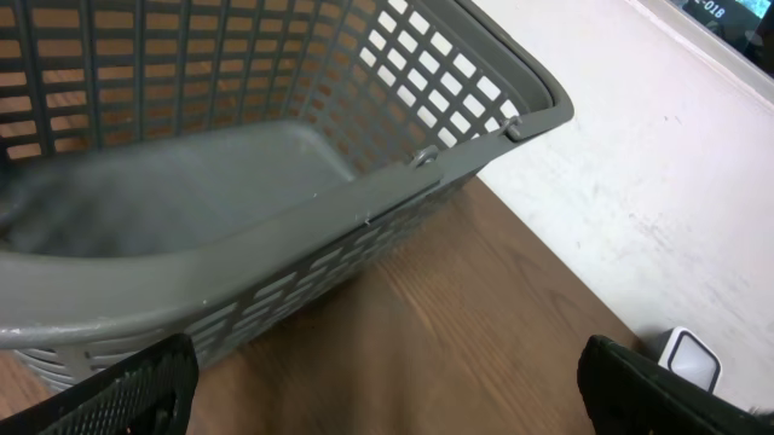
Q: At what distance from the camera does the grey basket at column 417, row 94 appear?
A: 0.43 m
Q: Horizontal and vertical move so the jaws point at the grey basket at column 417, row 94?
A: 0.03 m to the right and 0.00 m up
